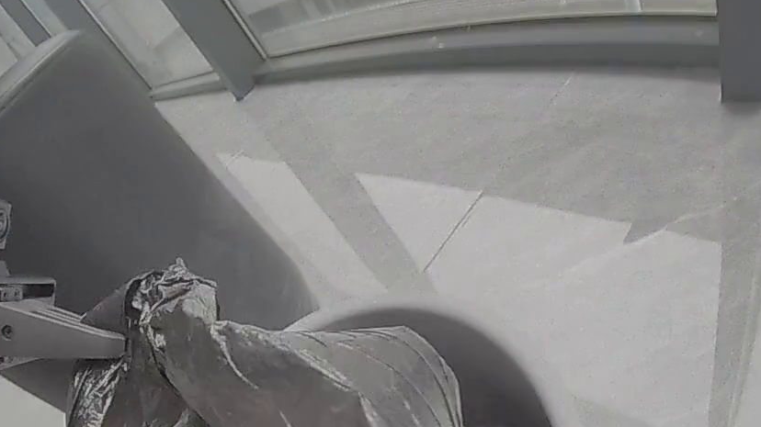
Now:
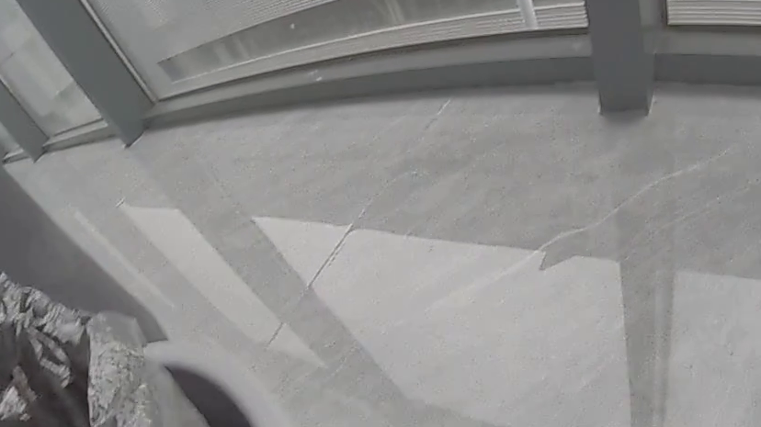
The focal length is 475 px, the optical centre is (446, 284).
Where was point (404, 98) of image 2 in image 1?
[525, 70]
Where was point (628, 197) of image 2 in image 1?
[746, 187]
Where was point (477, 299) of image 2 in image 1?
[605, 270]
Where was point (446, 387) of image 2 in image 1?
[575, 346]
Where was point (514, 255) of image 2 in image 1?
[639, 232]
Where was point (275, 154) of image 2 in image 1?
[396, 117]
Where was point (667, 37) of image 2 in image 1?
out of view
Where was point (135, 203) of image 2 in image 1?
[252, 156]
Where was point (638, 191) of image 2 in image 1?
[755, 182]
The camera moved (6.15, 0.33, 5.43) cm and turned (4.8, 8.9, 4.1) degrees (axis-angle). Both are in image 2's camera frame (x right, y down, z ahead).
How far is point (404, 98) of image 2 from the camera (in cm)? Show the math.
In image 1: (525, 70)
Lens distortion: too large to triangulate
Depth by eye ≈ 79.9 cm
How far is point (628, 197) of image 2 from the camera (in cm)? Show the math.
In image 1: (746, 187)
Lens distortion: too large to triangulate
Depth by eye ≈ 47.9 cm
